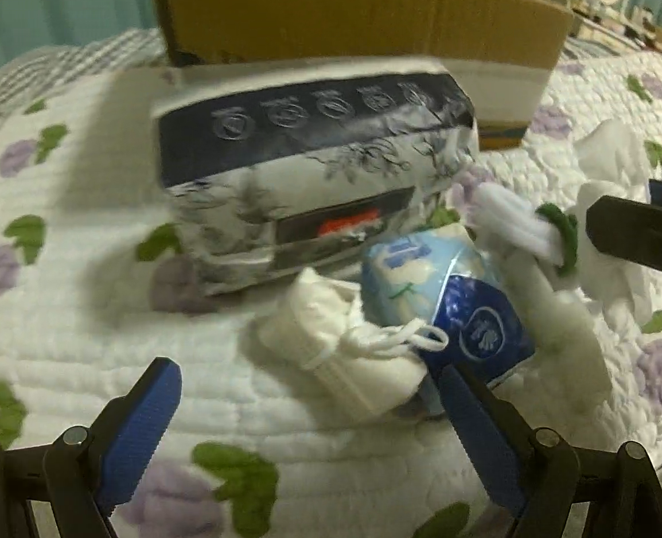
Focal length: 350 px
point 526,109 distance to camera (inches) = 7.2
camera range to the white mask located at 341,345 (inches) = 4.4
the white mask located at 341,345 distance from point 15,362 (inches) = 6.2
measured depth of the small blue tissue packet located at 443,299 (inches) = 5.1
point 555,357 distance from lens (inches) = 5.3
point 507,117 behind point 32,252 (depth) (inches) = 1.5
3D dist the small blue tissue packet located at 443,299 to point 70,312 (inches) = 6.6
